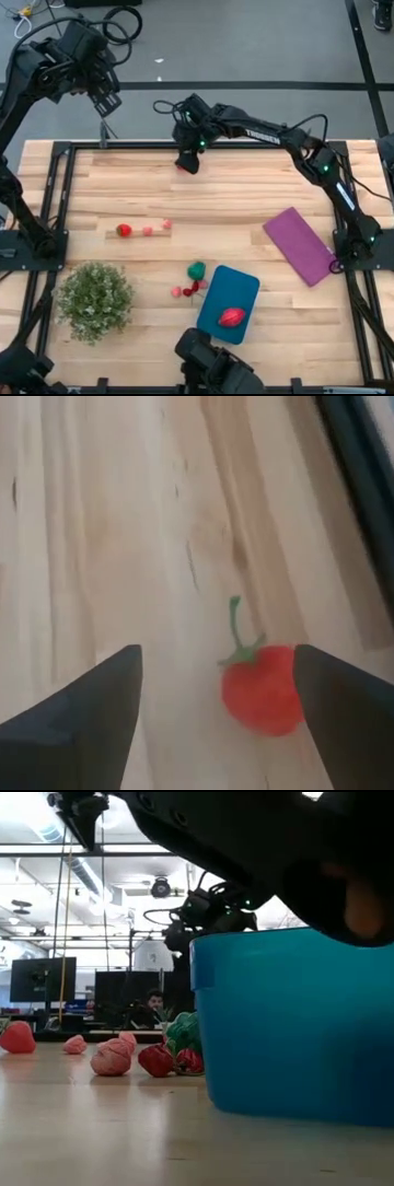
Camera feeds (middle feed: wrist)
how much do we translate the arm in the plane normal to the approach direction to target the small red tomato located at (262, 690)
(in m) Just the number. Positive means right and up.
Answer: [0.020, -0.033]
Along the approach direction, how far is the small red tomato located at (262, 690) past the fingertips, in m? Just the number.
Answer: 0.028
